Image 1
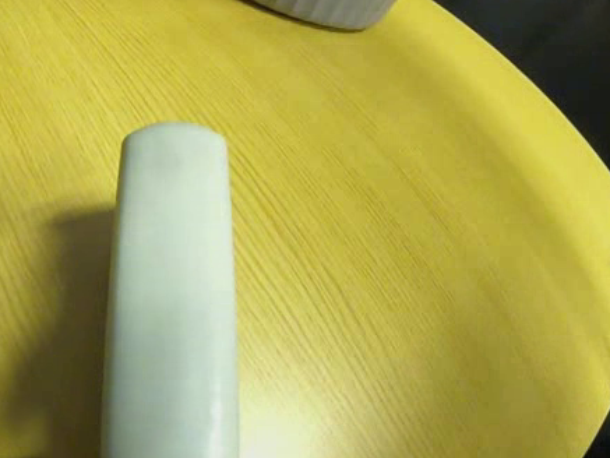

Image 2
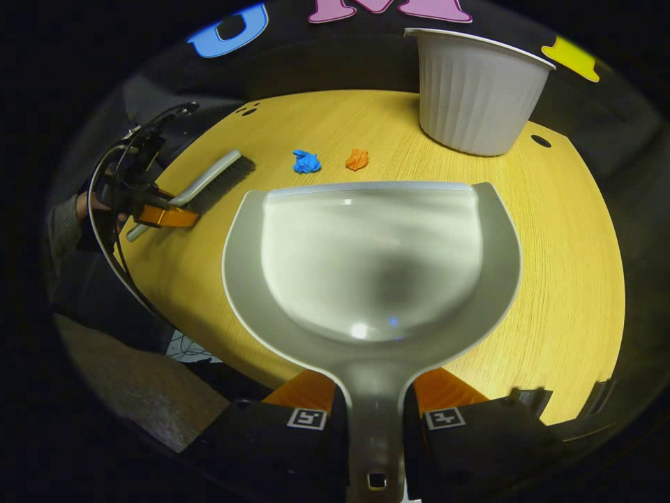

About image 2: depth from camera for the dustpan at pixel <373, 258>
~170 millimeters
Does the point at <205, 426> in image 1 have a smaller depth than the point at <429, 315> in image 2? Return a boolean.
true
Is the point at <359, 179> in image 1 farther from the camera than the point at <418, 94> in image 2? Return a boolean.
false
